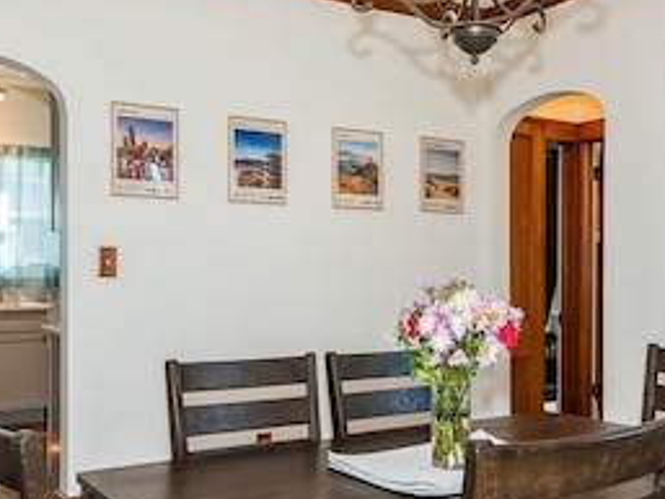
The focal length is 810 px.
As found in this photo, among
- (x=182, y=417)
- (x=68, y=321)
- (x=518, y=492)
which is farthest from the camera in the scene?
(x=68, y=321)

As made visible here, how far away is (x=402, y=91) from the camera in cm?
452

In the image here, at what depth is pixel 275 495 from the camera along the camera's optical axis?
1774 mm

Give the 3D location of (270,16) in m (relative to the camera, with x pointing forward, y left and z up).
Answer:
(4.11, 0.31, 1.16)

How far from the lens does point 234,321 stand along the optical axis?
3.97 m

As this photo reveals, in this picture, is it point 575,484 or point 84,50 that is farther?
point 84,50

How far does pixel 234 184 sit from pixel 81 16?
3.33ft

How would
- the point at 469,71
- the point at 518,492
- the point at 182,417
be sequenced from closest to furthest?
the point at 518,492
the point at 182,417
the point at 469,71

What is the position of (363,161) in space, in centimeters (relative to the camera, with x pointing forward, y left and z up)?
(437, -17, 47)

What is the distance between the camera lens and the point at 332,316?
4259 millimetres

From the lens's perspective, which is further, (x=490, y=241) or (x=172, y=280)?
(x=490, y=241)

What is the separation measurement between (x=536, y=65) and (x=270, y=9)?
59.0 inches

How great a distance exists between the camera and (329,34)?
430cm

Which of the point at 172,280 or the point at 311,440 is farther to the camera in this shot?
the point at 172,280

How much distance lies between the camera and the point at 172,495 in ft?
5.78

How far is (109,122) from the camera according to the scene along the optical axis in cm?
367

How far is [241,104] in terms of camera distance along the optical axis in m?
4.02

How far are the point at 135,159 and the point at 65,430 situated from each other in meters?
1.25

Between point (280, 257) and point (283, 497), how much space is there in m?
2.43

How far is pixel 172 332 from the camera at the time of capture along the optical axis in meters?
3.80

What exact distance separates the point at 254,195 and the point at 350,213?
0.57 meters

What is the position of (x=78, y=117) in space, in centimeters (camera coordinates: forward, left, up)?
(359, 111, 58)

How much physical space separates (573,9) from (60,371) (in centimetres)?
315
